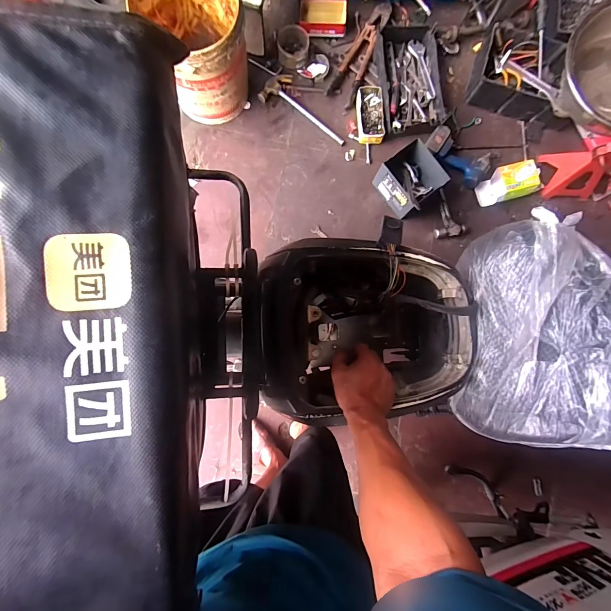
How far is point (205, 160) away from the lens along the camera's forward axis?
124.1 cm

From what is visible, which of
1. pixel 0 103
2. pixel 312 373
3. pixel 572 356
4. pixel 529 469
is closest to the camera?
pixel 0 103

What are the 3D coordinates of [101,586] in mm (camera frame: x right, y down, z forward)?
(-126, 174, 205)

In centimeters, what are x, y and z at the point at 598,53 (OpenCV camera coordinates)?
(95.6, -82.5, 108.4)

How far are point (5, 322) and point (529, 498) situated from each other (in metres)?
1.452

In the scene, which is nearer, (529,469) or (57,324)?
(57,324)

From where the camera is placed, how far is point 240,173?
49.12 inches

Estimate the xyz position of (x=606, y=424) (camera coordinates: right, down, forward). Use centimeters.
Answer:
(43.4, 17.2, 47.9)

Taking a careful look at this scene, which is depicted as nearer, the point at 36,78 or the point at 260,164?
the point at 36,78

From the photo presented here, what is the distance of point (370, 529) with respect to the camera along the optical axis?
0.306 metres

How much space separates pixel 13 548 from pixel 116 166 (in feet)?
0.784

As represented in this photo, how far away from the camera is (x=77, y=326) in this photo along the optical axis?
0.689 feet

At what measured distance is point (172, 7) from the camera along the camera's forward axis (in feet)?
3.471

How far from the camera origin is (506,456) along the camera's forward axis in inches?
45.21

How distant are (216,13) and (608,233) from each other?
159.5 cm

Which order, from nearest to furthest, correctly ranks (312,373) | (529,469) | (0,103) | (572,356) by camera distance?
(0,103)
(572,356)
(312,373)
(529,469)

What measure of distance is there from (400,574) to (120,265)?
0.311 m

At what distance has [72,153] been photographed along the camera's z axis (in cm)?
21.2

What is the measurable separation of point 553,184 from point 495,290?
3.177ft

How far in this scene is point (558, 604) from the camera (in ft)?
1.982

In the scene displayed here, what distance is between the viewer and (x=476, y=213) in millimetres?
1262

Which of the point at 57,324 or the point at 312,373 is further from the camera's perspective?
the point at 312,373

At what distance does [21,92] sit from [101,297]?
137mm
